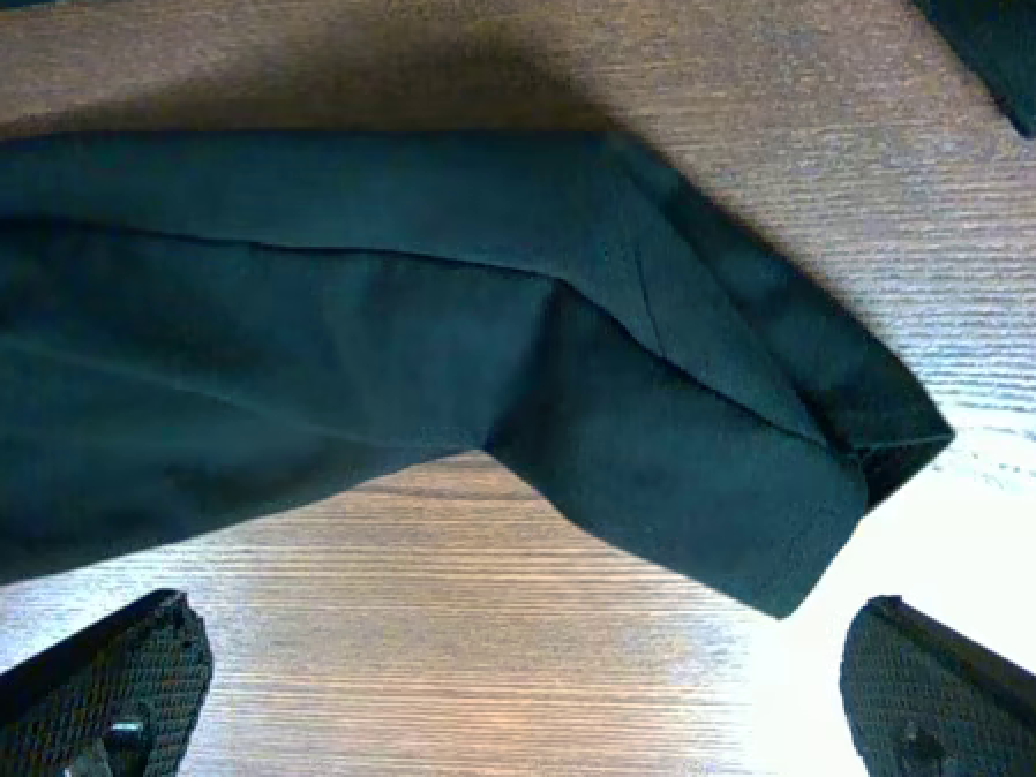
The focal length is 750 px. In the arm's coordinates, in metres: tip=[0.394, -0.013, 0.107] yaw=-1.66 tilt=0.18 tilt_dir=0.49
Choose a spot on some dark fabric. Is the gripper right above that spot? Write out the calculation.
Dark fabric: at (1034, 8)
Spot straight below the gripper: (564, 385)
Offset right in the image: about 0.096 m
Offset up in the image: about 0.088 m
Image right, in the arm's axes = (cos(yaw), sin(yaw)) = (cos(-1.66), sin(-1.66)) = (-0.089, -0.996)
Image up, in the arm's axes = (-sin(yaw), cos(yaw)) = (0.996, -0.089)
Move = offset right * image right + offset up * image up = 0.096 * (-0.089, -0.996) + 0.088 * (0.996, -0.089) = (0.079, -0.103) m
New position = tip + move = (0.394, -0.013) + (0.079, -0.103) = (0.473, -0.116) m
Length of the move = sqrt(0.079^2 + (-0.103)^2) = 0.130 m
Lined up (within 0.02 m)? 0.130 >= 0.02, so no
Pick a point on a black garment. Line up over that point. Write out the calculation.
Black garment: at (144, 330)
Spot straight below the gripper: (564, 385)
Offset right in the image: about -0.114 m
Offset up in the image: about 0.011 m
Image right, in the arm's axes = (cos(yaw), sin(yaw)) = (cos(-1.66), sin(-1.66)) = (-0.089, -0.996)
Image up, in the arm's axes = (-sin(yaw), cos(yaw)) = (0.996, -0.089)
Move = offset right * image right + offset up * image up = -0.114 * (-0.089, -0.996) + 0.011 * (0.996, -0.089) = (0.021, 0.113) m
New position = tip + move = (0.394, -0.013) + (0.021, 0.113) = (0.415, 0.100) m
Length of the move = sqrt(0.021^2 + 0.113^2) = 0.115 m
Lined up already (within 0.02 m)? 0.115 >= 0.02, so no
